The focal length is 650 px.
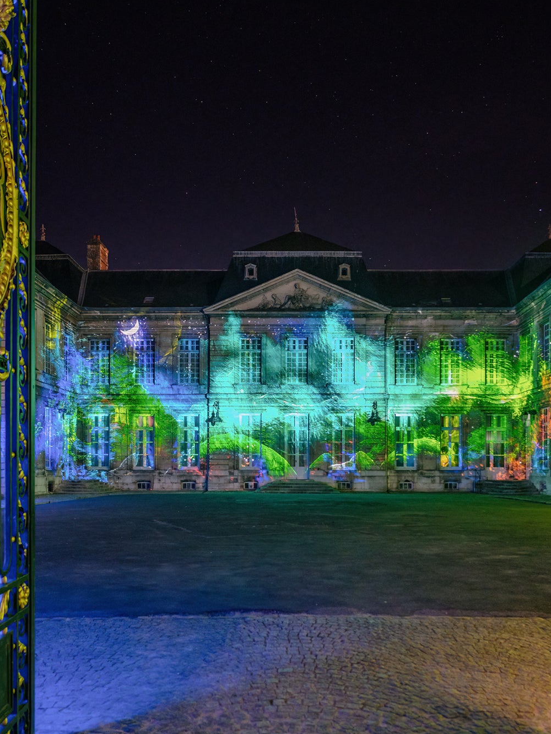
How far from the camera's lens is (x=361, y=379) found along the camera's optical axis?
32400 millimetres

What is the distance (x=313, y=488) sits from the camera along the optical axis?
29855mm

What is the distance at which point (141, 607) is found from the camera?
6.96m

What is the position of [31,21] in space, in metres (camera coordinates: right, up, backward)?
(-1.51, 2.15, -4.15)

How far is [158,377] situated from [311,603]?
26.9 m

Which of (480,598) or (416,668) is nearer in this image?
(416,668)

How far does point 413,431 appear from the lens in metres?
32.2

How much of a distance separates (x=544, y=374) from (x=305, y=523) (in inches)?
688

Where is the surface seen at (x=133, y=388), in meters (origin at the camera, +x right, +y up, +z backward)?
(-7.14, -1.11, -32.77)

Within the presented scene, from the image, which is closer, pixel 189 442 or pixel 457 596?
pixel 457 596

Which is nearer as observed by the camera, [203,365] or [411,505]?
[411,505]

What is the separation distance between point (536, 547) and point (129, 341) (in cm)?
2540

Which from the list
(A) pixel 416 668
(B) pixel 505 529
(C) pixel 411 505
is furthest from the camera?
(C) pixel 411 505

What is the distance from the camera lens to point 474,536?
13.0m

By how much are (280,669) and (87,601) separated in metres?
3.33

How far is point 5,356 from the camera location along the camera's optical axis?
3.63 metres

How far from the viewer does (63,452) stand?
30.7 meters

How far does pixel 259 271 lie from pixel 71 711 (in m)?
30.9

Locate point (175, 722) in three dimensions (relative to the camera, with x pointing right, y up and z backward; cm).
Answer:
(-61, -219, -390)

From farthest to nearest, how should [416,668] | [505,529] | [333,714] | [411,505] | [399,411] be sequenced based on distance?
[399,411], [411,505], [505,529], [416,668], [333,714]

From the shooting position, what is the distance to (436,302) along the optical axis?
3405 cm

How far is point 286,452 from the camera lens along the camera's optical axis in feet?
105

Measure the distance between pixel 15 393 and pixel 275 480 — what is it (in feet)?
91.6
